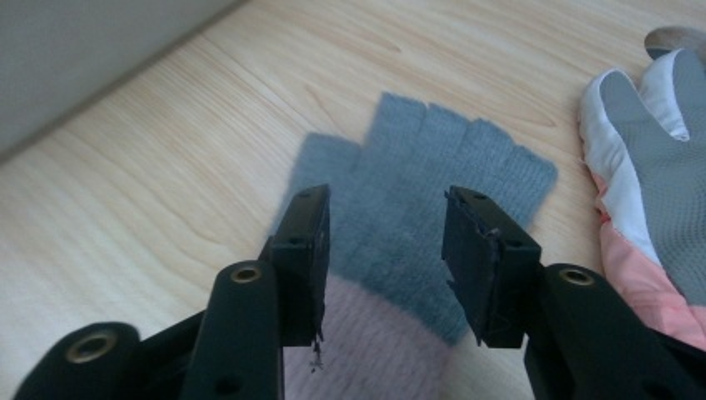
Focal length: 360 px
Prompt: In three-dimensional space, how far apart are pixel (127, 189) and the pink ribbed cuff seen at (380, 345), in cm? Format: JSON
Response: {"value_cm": 14.1}

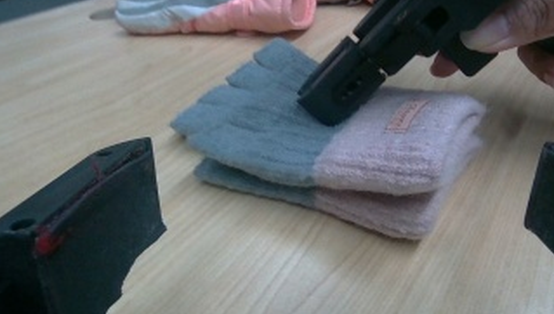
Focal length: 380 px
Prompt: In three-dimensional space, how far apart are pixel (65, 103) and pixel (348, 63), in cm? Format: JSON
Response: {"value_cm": 21.4}

